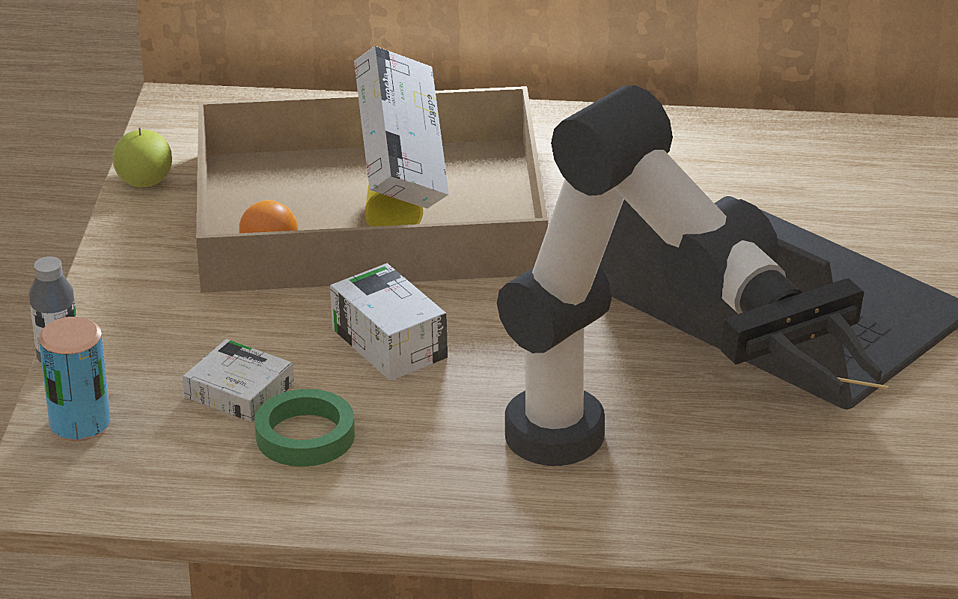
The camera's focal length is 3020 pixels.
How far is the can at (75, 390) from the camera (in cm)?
326.4
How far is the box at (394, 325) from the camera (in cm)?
346.6
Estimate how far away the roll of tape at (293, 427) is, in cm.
320.3
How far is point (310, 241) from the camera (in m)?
3.430
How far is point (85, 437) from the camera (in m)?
3.227
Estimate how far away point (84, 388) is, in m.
3.192
